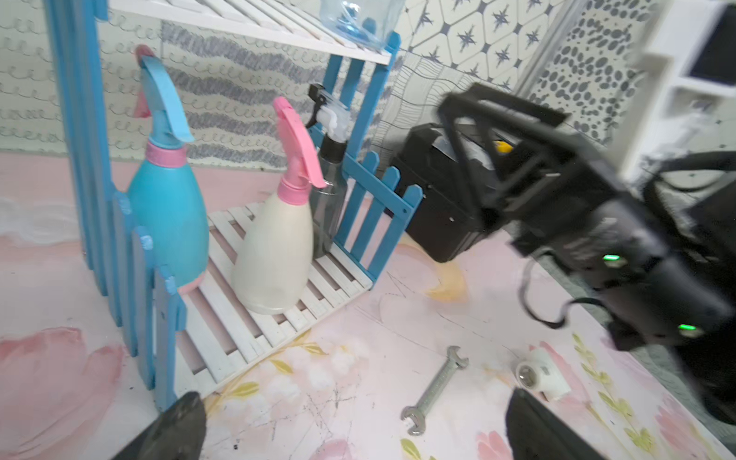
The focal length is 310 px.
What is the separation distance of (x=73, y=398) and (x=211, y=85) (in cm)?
42.5

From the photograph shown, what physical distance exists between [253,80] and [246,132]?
0.09 metres

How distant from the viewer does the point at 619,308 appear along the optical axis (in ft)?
0.70

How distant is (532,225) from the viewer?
188 mm

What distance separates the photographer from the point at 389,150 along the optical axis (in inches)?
30.23

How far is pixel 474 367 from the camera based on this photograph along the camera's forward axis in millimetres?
446

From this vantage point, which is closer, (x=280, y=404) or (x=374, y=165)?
(x=280, y=404)

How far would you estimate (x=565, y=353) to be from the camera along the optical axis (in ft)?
1.80

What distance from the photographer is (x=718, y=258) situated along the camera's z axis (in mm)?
190

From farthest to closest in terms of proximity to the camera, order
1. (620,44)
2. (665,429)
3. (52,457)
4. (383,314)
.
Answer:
(620,44)
(665,429)
(383,314)
(52,457)

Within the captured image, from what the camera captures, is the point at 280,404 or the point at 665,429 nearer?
the point at 280,404

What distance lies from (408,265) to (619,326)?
34.9cm

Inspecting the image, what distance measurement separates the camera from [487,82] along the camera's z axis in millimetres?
786

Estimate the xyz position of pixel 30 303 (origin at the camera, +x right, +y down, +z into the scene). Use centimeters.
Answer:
(-32.2, 6.5, 28.5)

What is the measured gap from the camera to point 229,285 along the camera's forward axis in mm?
367

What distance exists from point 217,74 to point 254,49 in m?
0.07

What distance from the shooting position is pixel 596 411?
0.48 metres

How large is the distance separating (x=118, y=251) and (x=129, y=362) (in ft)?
0.39

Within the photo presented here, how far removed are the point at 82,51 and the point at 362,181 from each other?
0.31 metres

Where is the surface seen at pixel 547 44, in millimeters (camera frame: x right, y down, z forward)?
(438, -426, 789)

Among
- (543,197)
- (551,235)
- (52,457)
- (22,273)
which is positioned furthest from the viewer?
(22,273)

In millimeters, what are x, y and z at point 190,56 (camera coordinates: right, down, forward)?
(-265, -241, 456)

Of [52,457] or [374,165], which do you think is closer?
[52,457]
